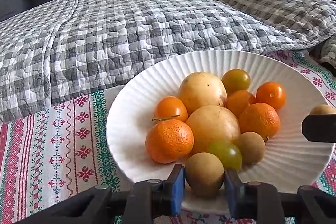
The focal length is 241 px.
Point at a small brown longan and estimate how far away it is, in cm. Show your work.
Position in the image: (251, 143)
Opposite edges: (246, 132), (256, 163)
Size in pixels = √((256 − 246)² + (163 − 132)²) = 33 px
Physical size ≈ 2.7 cm
Depth = focal length × physical size / size in pixels = 241 × 2.7 / 33 = 19.7 cm
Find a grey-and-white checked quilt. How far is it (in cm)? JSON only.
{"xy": [134, 25], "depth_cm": 32.3}
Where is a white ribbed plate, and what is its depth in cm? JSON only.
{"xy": [295, 164], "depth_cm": 18.1}
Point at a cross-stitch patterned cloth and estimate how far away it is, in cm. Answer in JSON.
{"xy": [60, 141], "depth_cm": 23.2}
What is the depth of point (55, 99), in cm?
27.4
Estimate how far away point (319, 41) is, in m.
0.337
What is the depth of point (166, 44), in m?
0.312
